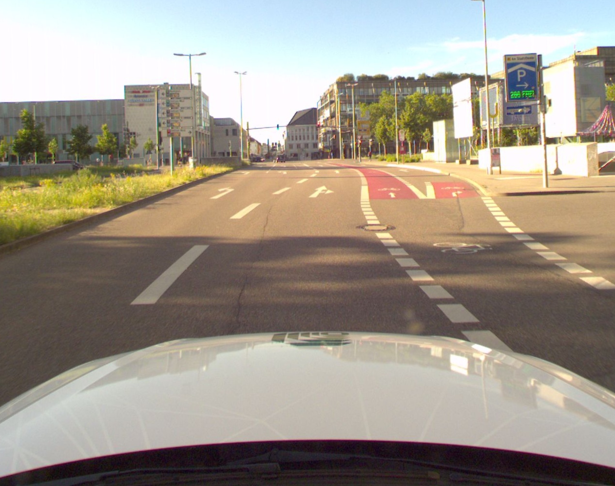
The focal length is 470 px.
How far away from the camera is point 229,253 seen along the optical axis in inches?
286

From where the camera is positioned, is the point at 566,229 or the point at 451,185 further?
the point at 451,185

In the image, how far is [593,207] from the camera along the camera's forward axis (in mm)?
11042

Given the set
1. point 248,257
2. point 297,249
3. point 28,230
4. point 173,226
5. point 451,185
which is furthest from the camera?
point 451,185

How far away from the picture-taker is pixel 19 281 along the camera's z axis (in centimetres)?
594

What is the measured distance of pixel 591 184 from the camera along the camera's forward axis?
597 inches

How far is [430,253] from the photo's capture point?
7090 mm

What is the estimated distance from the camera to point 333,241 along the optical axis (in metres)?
8.11

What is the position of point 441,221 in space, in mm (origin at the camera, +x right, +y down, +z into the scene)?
(2846, -488, 10154)

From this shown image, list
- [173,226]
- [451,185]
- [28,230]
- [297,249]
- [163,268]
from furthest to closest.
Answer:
[451,185] → [173,226] → [28,230] → [297,249] → [163,268]

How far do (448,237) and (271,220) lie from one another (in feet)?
12.7

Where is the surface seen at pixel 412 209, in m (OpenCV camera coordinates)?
(2.57, -0.83, 11.73)

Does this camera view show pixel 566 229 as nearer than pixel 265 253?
No

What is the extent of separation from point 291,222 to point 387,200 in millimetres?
4634

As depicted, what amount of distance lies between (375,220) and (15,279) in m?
6.70

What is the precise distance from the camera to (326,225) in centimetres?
969

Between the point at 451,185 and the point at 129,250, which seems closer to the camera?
the point at 129,250

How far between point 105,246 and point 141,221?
3.00 metres

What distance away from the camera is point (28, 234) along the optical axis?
8370mm

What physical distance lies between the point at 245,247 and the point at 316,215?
3.85 m

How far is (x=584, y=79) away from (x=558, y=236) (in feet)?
233

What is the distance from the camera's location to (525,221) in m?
9.73

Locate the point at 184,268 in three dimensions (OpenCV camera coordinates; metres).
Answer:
(-1.61, 0.31, 6.34)
